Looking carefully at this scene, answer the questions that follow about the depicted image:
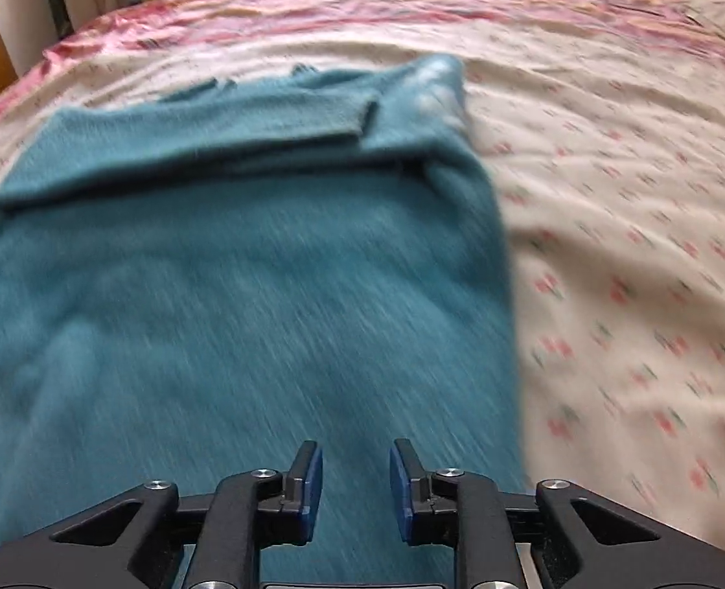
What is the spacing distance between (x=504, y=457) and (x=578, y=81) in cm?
42.8

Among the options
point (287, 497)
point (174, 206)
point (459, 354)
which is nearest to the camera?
point (287, 497)

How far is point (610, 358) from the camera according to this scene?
0.220 meters

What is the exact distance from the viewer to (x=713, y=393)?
0.197 metres

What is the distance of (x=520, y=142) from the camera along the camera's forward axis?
0.351m

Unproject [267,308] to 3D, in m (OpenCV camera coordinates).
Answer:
(-0.048, 0.007, 0.241)

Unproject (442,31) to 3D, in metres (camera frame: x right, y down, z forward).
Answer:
(0.106, -0.353, 0.573)

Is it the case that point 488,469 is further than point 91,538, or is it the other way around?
point 488,469

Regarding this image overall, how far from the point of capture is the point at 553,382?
8.30 inches

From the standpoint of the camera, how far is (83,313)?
25.7 centimetres

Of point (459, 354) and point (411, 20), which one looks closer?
point (459, 354)

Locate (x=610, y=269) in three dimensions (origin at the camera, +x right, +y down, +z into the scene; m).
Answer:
(0.139, -0.016, 0.247)

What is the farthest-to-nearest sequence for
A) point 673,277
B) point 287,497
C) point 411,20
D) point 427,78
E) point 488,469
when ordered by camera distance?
point 411,20
point 427,78
point 673,277
point 488,469
point 287,497

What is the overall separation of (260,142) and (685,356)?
29.1 cm

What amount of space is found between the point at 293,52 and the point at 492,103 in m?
0.280

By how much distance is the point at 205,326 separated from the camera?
239 mm

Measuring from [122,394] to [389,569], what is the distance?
153 mm

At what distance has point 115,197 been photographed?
320 millimetres

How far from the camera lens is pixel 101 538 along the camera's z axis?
2.70 inches

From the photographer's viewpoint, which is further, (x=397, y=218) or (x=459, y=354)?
(x=397, y=218)

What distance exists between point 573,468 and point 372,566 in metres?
0.096

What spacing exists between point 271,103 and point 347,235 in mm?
171

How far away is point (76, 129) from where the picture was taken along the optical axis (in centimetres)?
38.9
